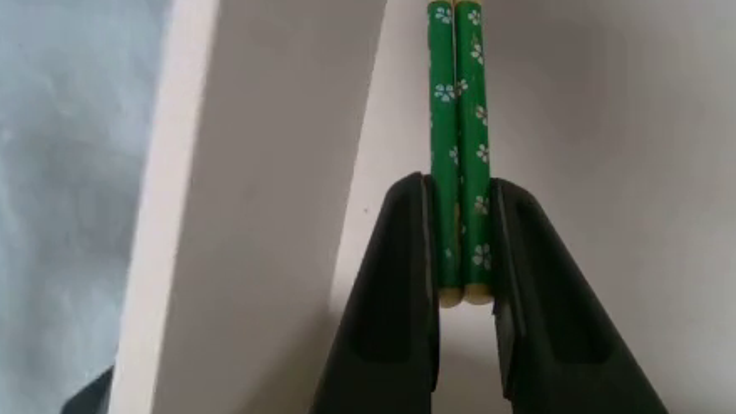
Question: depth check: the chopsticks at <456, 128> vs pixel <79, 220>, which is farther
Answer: Pixel <79, 220>.

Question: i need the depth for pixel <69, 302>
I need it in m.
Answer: 0.925 m.

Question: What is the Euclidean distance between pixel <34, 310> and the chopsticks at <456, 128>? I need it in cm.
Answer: 100.6 cm.

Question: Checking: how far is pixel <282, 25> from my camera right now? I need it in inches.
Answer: 8.4 in.

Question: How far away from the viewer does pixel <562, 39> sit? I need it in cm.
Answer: 26.8 cm.

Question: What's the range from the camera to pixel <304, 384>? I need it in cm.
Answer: 30.7 cm.

